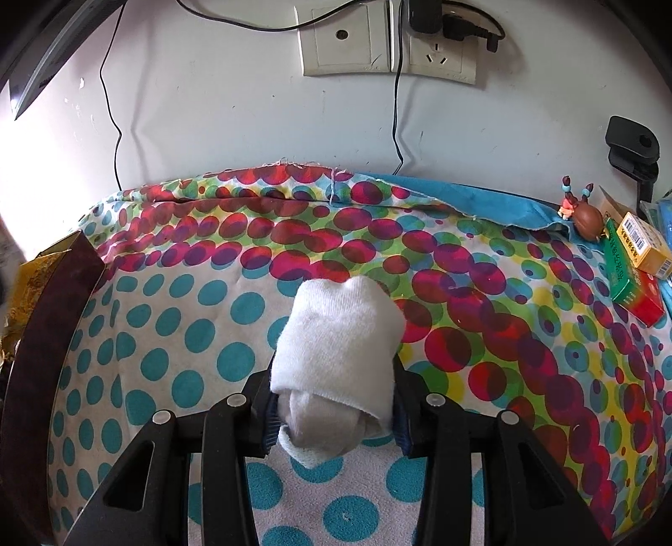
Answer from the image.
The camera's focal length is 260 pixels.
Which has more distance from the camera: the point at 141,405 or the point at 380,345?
The point at 141,405.
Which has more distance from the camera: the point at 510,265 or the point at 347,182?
The point at 347,182.
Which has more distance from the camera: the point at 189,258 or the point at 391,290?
The point at 189,258.
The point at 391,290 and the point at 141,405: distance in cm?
18.5 centimetres.
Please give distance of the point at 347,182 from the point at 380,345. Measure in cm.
17.0 centimetres.
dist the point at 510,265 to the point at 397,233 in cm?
9.6 centimetres.
